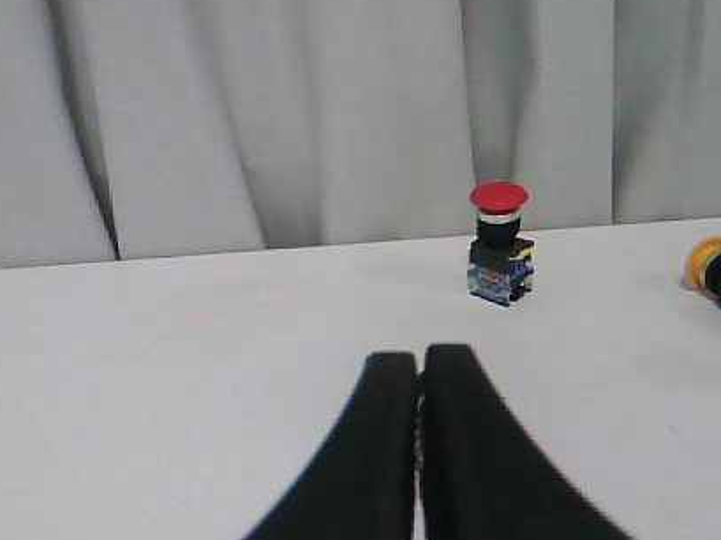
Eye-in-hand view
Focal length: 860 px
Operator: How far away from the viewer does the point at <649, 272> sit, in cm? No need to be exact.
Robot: 60 centimeters
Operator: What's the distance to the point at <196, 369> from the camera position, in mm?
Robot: 548 millimeters
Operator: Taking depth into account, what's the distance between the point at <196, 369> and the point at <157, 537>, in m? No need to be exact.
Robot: 0.14 meters
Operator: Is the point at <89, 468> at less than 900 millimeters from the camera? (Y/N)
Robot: Y
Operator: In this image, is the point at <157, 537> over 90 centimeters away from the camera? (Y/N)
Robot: N
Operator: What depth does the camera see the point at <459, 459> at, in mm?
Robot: 86 millimeters
